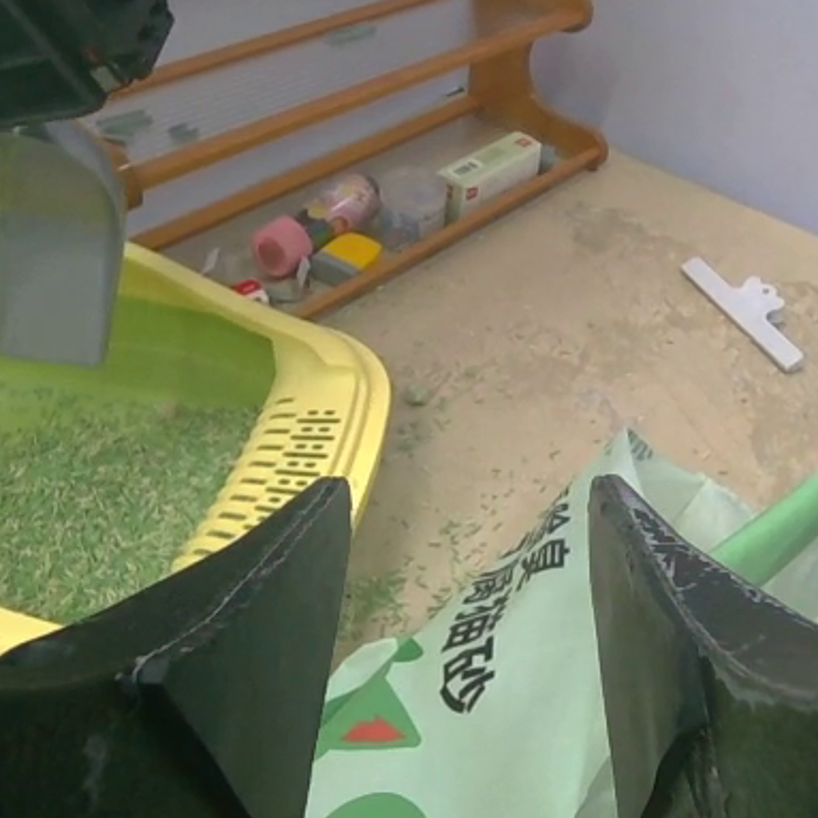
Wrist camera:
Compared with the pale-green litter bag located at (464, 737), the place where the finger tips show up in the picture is higher.
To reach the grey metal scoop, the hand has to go left.
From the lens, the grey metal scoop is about 0.373 meters away.
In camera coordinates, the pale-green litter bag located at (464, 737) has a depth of 0.270 meters.
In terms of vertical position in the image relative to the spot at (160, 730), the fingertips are further up.
